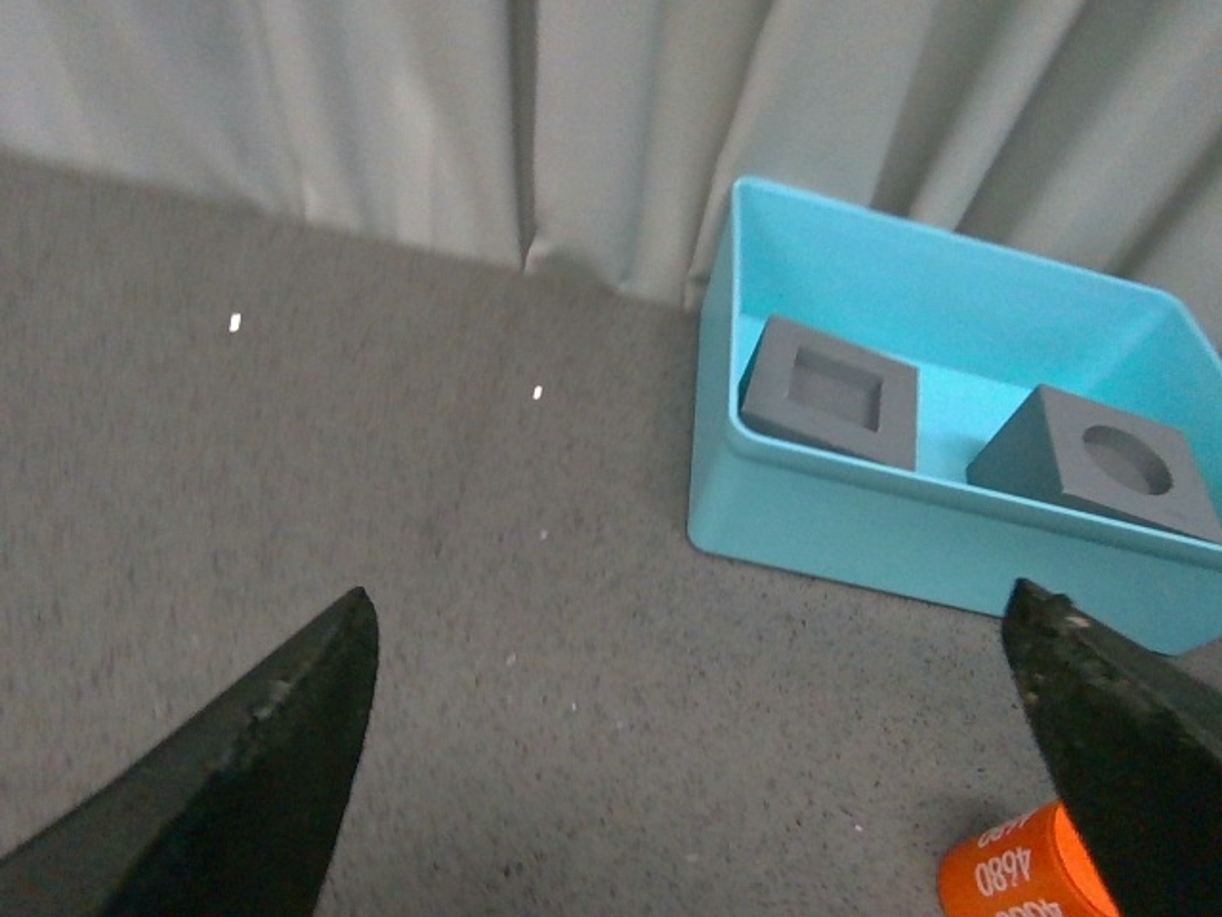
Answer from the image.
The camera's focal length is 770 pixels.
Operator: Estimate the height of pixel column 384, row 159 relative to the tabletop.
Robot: 5.8 cm
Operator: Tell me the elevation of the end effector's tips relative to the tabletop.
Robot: 23.8 cm
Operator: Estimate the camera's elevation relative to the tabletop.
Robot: 32.2 cm
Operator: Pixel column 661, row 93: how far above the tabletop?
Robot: 14.3 cm
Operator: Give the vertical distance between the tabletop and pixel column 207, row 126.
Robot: 5.8 cm
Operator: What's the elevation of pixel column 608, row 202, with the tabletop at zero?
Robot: 7.4 cm
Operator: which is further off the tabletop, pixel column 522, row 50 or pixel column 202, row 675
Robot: pixel column 522, row 50
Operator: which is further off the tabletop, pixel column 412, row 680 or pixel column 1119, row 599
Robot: pixel column 1119, row 599
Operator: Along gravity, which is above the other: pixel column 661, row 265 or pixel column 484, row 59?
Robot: pixel column 484, row 59
